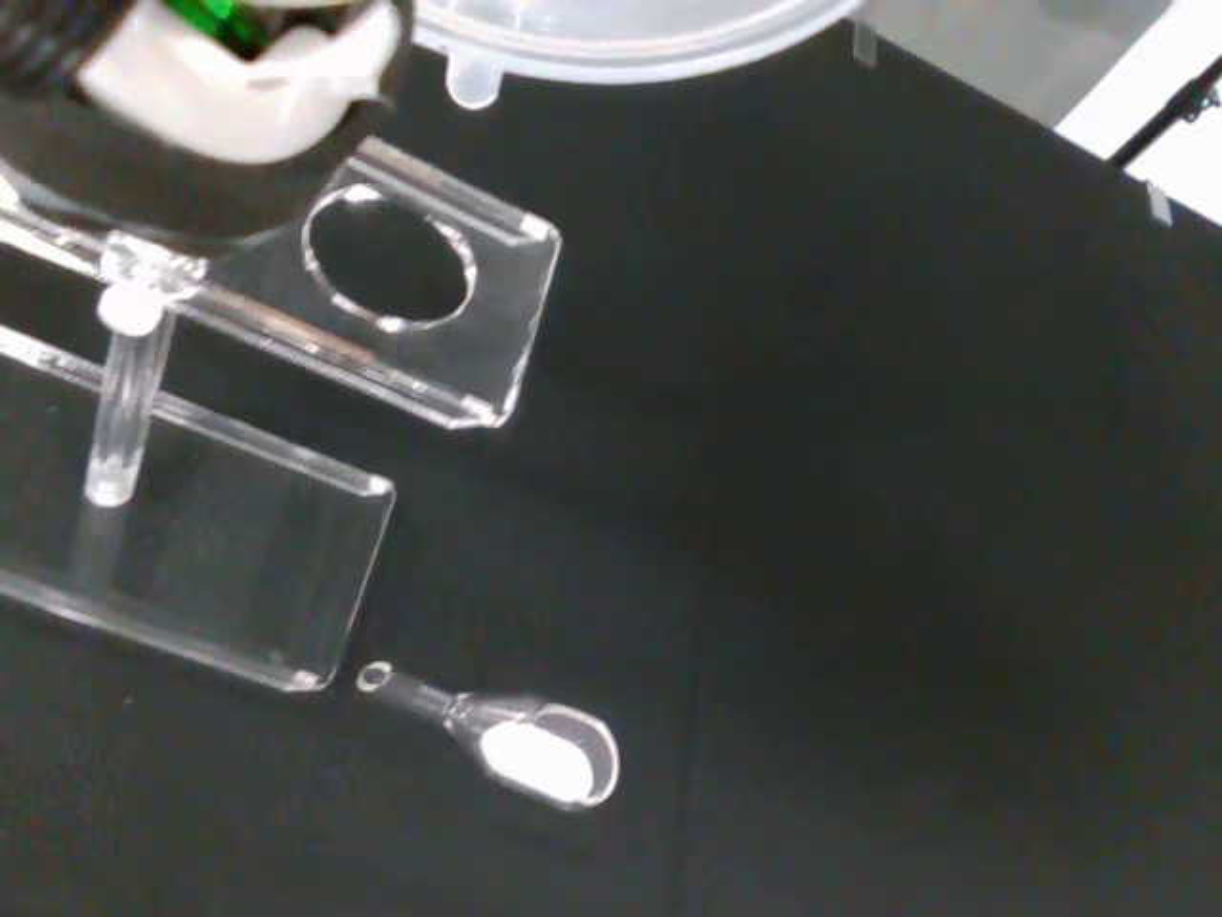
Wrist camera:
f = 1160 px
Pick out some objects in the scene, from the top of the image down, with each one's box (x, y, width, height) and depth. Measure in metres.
- clear acrylic rack: [0, 139, 559, 553], 0.434 m
- clear plastic tube: [84, 285, 90, 223], 0.360 m
- white powder: [479, 722, 115, 82], 0.451 m

